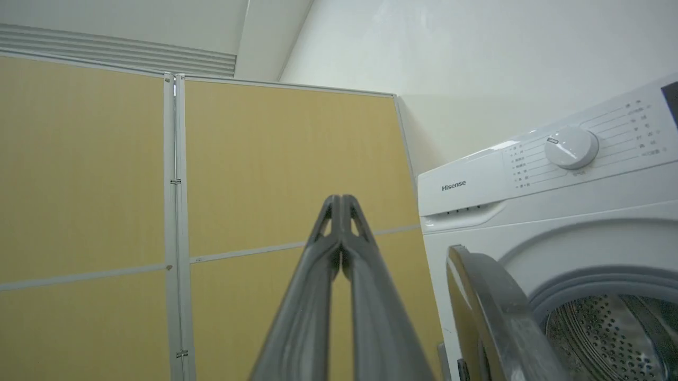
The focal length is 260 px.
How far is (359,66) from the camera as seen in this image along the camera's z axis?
161.7cm

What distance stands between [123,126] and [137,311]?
597 mm

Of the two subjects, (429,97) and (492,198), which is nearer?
(492,198)

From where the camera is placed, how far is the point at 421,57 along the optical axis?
1.21 meters

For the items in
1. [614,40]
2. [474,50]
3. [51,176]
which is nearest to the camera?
[614,40]

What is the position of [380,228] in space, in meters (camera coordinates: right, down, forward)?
(0.194, 0.173, 1.164)

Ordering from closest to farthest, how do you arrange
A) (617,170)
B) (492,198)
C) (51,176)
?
(617,170) < (492,198) < (51,176)

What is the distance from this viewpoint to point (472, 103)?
101.2cm

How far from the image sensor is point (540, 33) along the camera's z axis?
771 millimetres

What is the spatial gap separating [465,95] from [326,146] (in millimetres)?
613

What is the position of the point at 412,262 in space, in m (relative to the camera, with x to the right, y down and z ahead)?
(0.346, 0.331, 1.181)

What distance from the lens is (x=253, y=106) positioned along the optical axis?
3.503 feet

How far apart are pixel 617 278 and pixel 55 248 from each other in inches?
47.89

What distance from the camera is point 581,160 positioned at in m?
0.32

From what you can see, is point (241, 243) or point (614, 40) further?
point (241, 243)

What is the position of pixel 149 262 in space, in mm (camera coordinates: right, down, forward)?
(-586, 225, 790)

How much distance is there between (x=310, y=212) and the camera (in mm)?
1056

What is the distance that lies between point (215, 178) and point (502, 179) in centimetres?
88.4

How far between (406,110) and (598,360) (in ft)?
3.89

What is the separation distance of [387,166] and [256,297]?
812 mm

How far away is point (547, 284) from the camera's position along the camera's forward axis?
0.37 meters

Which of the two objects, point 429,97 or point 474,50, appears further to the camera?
point 429,97

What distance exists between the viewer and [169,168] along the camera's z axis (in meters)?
0.88
